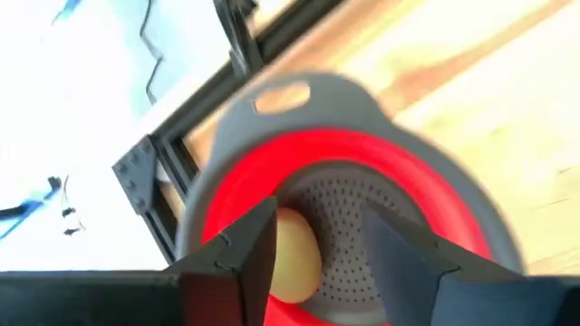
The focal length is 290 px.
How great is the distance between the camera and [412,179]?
0.183 meters

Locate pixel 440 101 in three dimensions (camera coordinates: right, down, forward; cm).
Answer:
(10.8, -4.6, 21.1)

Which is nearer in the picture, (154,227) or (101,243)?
(154,227)

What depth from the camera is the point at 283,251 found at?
0.221 metres

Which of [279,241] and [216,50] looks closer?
[279,241]

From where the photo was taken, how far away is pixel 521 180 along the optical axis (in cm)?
19.7

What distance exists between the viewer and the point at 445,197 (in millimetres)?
167

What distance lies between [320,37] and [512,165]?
0.170m

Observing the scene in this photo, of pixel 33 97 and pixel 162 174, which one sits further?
pixel 33 97

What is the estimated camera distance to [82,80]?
13.70 inches

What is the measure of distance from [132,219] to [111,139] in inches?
3.72

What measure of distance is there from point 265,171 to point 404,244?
6.27 inches

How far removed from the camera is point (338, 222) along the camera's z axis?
24.3 centimetres

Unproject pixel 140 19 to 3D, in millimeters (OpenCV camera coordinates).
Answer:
(-159, -154, 306)

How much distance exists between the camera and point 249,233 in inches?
3.00

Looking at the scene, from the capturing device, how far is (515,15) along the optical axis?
190mm

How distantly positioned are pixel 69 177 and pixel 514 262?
452 millimetres
